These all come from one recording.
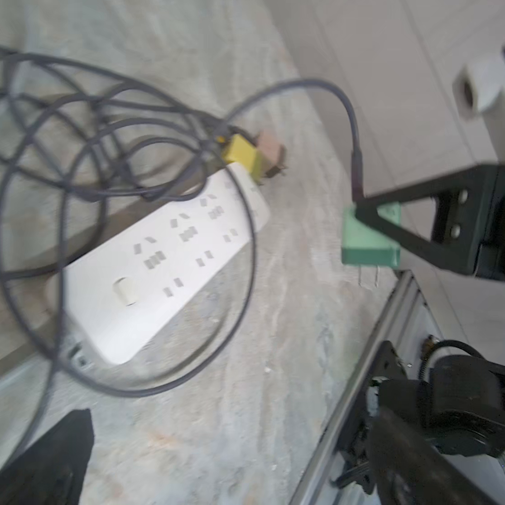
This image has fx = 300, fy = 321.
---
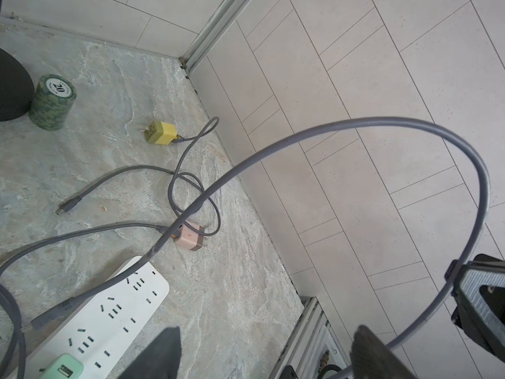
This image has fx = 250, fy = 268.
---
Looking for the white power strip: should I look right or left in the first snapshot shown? Left
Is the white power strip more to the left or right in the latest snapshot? Left
